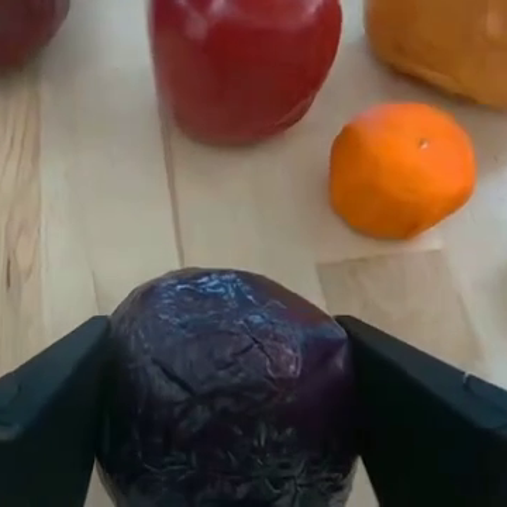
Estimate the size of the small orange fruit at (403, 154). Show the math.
Actual size ≈ 4.2 cm
Endpoints: (403, 103), (403, 238)
Size in pixels = 238 - 103 = 135 px
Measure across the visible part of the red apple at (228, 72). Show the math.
Actual size ≈ 5.7 cm
Endpoints: (155, 72), (328, 72)
Size in pixels = 328 - 155 = 173 px
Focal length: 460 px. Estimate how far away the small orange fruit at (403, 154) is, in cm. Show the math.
Distance from the camera = focal length × actual size / size in pixels = 460 × 4.2 / 135 = 14.3 cm
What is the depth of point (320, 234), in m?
0.16
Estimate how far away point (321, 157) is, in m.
0.17
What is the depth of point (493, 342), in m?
0.15
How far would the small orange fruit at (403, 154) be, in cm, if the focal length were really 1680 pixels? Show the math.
Distance from the camera = focal length × actual size / size in pixels = 1680 × 4.2 / 135 = 52.3 cm
